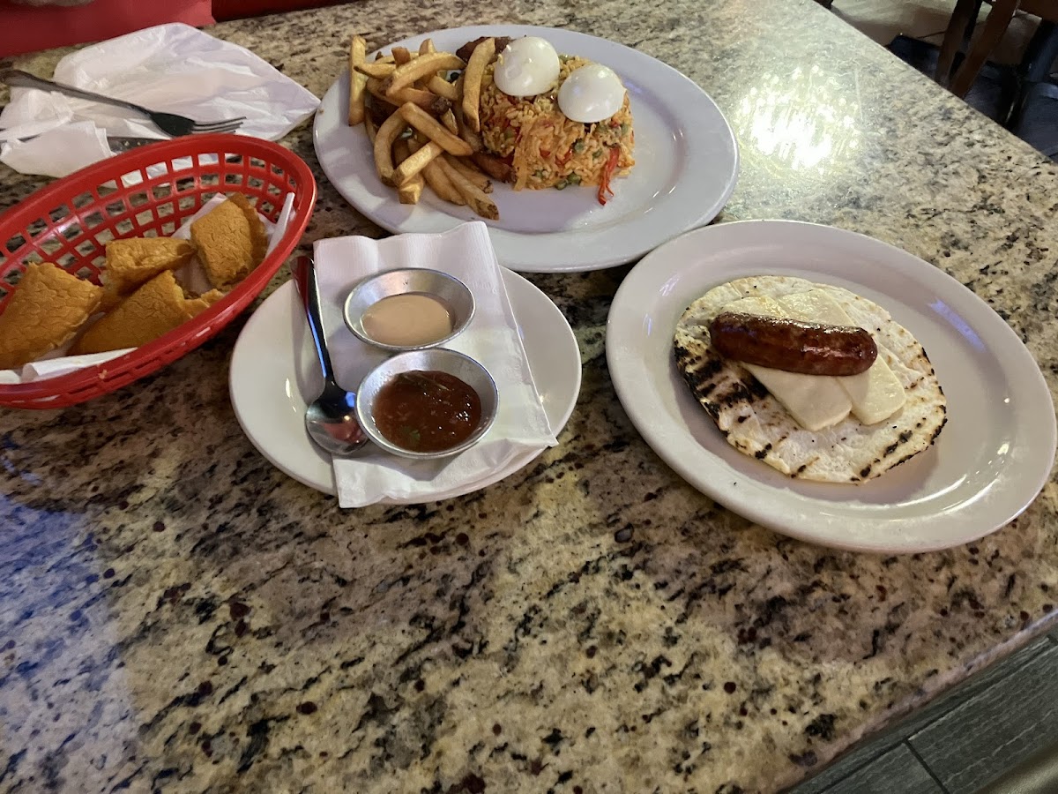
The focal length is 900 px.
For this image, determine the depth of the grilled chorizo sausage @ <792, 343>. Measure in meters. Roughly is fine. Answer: 0.45
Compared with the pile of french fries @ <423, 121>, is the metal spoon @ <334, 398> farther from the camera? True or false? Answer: False.
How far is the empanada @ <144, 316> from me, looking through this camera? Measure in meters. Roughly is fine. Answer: 0.43
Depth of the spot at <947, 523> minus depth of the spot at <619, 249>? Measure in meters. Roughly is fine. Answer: -0.13
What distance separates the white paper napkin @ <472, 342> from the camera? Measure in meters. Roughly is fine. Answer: 0.46
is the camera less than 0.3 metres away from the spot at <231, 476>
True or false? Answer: False.
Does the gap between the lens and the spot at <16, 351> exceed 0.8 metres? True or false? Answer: False.
